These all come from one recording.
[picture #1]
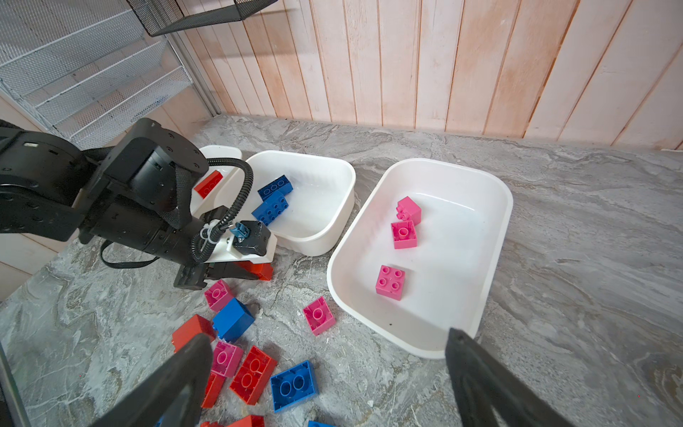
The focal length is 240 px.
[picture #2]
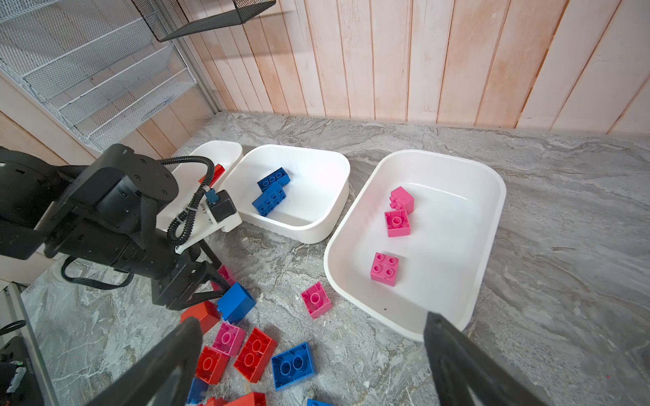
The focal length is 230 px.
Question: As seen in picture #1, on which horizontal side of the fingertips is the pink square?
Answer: left

